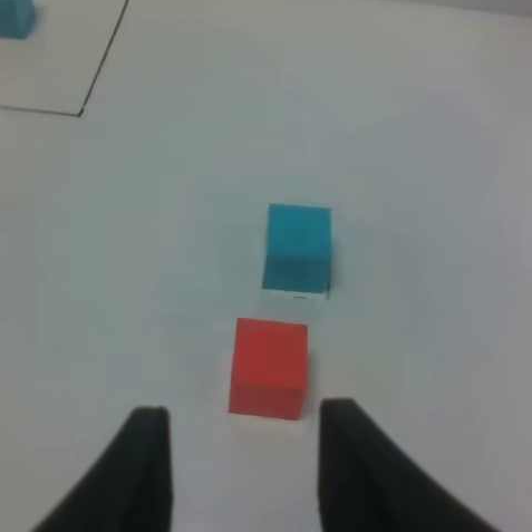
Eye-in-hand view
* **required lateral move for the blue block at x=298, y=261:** Right.
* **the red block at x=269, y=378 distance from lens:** 34.2 cm.
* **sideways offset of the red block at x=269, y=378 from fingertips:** 2.6 cm right.
